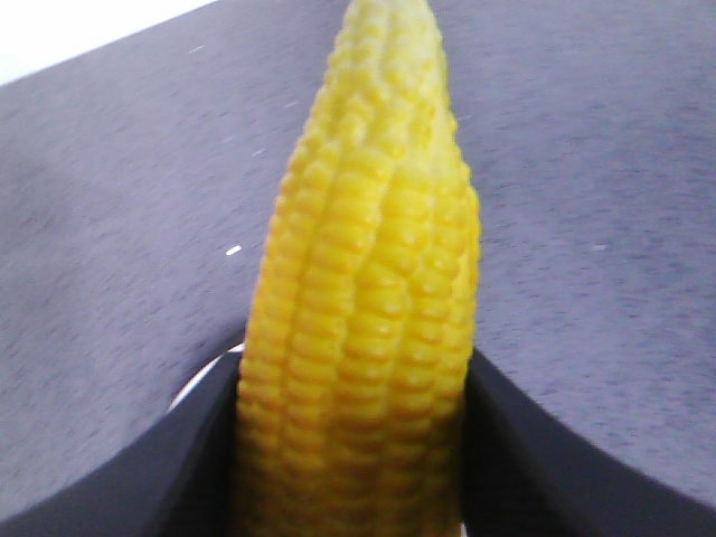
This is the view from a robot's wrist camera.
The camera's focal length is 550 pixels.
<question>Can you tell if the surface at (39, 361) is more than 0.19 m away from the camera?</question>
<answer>Yes.</answer>
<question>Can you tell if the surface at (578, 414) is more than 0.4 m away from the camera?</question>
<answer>No.</answer>
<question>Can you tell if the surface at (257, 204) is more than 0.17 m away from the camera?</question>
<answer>Yes.</answer>
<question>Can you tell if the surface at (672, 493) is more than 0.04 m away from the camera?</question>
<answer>Yes.</answer>
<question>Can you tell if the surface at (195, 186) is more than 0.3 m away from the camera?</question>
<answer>Yes.</answer>
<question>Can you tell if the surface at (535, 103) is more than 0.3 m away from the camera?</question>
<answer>Yes.</answer>
